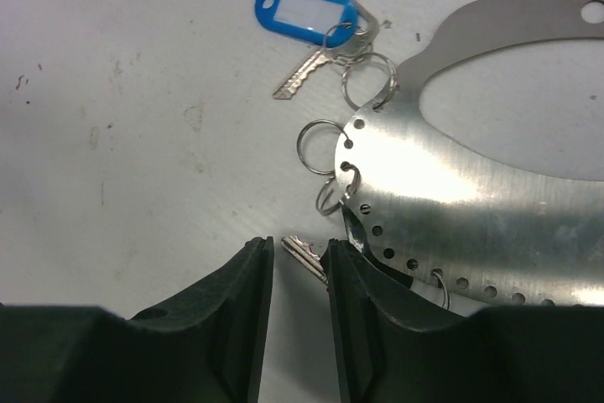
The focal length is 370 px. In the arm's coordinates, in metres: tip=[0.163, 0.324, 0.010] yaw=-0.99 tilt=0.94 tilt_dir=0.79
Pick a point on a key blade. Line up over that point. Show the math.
Key blade: pixel (306, 259)
Going straight down, the gripper lands at: (304, 244)
Error right in the image ≈ 0.001 m
Error up in the image ≈ -0.006 m
Image right, in the arm's axes = (cos(yaw), sin(yaw)) = (cos(-0.99), sin(-0.99)) = (0.549, -0.836)
Image up, in the arm's axes = (-sin(yaw), cos(yaw)) = (0.836, 0.549)
Move = error right · image right + error up · image up = 0.001 · (0.549, -0.836) + (-0.006) · (0.836, 0.549) = (-0.004, -0.004) m
Goal = tip + move = (0.163, 0.324) + (-0.004, -0.004) = (0.159, 0.320) m
Length of the move = √((-0.004)² + (-0.004)²) = 0.006 m
Lined up already (within 0.02 m)? 0.006 < 0.02, so yes
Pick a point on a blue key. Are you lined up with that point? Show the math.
Blue key: pixel (305, 20)
Going straight down, the gripper lands at: (304, 244)
Error right in the image ≈ 0.000 m
Error up in the image ≈ 0.098 m
Image right, in the arm's axes = (cos(yaw), sin(yaw)) = (cos(-0.99), sin(-0.99)) = (0.549, -0.836)
Image up, in the arm's axes = (-sin(yaw), cos(yaw)) = (0.836, 0.549)
Move = error right · image right + error up · image up = 0.000 · (0.549, -0.836) + 0.098 · (0.836, 0.549) = (0.082, 0.054) m
Goal = tip + move = (0.163, 0.324) + (0.082, 0.054) = (0.245, 0.378) m
Length of the move = √(0.082² + 0.054²) = 0.098 m
Lined up (within 0.02 m)? 0.098 ≥ 0.02, so no
